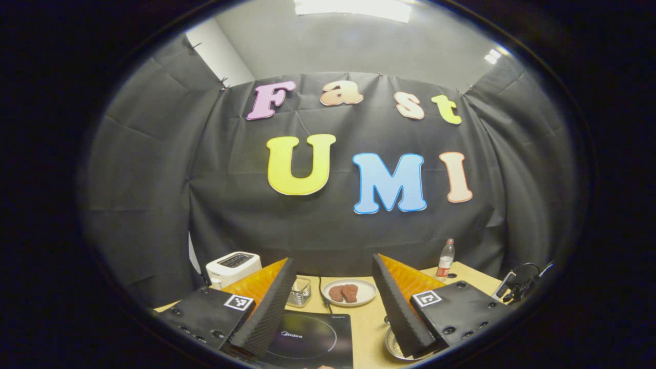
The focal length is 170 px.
Question: depth of the plate seen at (351,292)
Answer: 519 mm

Question: Does the spot at (463,213) appear deeper in the image than the spot at (223,138)? Write 1 for yes and 0 for no.
Answer: 0

Question: Please tell me the depth of the spot at (381,275) as seen from the camera.
Answer: 107 mm

Question: Roughly how far is the spot at (223,138) from the plate seen at (351,292) in the actual scene?
Answer: 1141 mm

